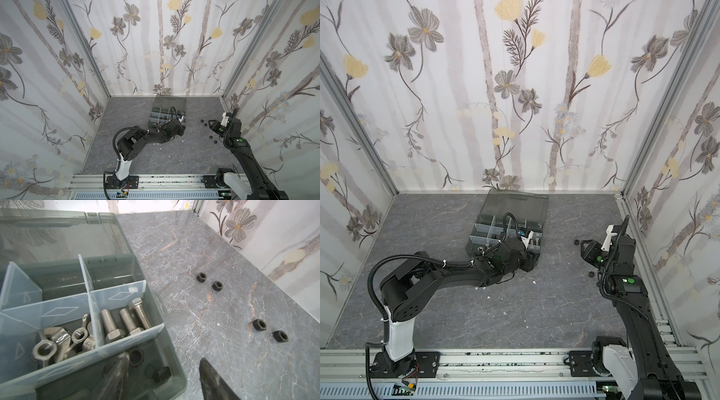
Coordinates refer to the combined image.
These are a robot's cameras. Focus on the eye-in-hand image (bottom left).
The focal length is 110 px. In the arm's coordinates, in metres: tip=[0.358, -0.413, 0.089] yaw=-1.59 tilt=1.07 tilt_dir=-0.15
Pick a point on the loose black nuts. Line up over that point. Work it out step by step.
Loose black nuts: pixel (217, 285)
Going straight down, the gripper lands at: (150, 369)
Offset right in the picture: about 0.153 m
Offset up in the picture: about 0.165 m
Picture right, in the arm's axes = (cos(yaw), sin(yaw)) = (cos(-1.59), sin(-1.59)) = (-0.019, -1.000)
Picture up, in the arm's axes = (-sin(yaw), cos(yaw)) = (1.000, -0.019)
Move = offset right * picture right + offset up * picture up = 0.153 * (-0.019, -1.000) + 0.165 * (1.000, -0.019) = (0.162, -0.156) m
Goal = tip + move = (0.358, -0.413) + (0.162, -0.156) = (0.520, -0.569) m
Distance to move = sqrt(0.162^2 + (-0.156)^2) = 0.225 m
Lined up before the move (within 0.02 m)? 0.225 >= 0.02, so no
